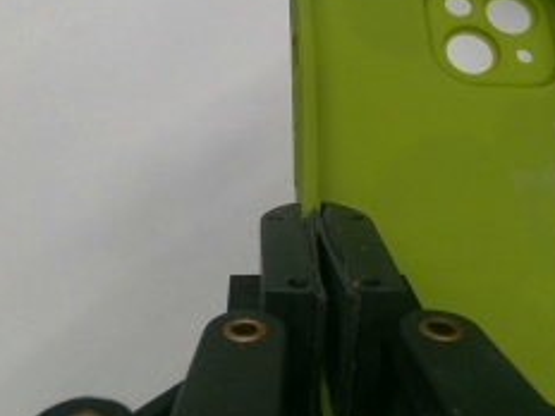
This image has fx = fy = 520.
(1) the camera and the spot at (216, 70) less than 200 millimeters apart? (Y/N)
Solution: N
(2) What is the depth value of the spot at (544, 369) in millimetres? Roughly is fine. Tell me briefly.
Solution: That's 95 millimeters.
(3) In this picture, how far from the camera is the spot at (343, 366) in millimetres? Roughly is fine. Tell me briefly.
Solution: 78 millimeters from the camera.
(4) Depth of the spot at (1, 213) from the viewer in millimetres? Roughly is fine. Tell me briefly.
Solution: 234 millimeters or so.
